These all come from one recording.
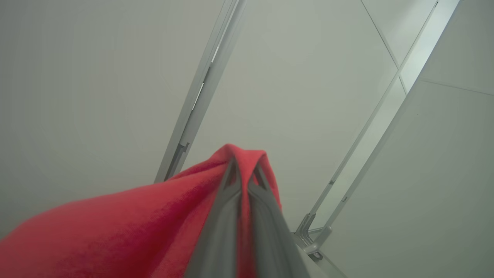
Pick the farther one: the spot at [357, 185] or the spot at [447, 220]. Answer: The spot at [357, 185]
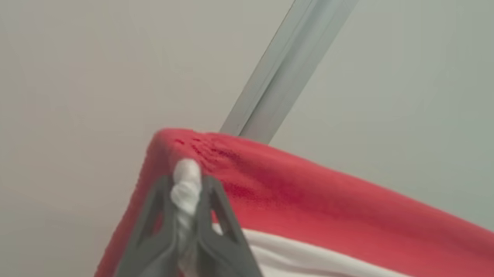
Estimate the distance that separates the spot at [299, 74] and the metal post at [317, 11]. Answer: 7.1 cm
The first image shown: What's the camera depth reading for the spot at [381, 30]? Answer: 81.7 cm
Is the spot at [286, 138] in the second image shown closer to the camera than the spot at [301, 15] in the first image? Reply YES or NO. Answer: YES
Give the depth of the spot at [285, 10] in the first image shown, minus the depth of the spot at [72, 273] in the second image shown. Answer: 16.6 cm
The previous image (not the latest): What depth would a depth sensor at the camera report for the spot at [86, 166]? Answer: 46.9 cm
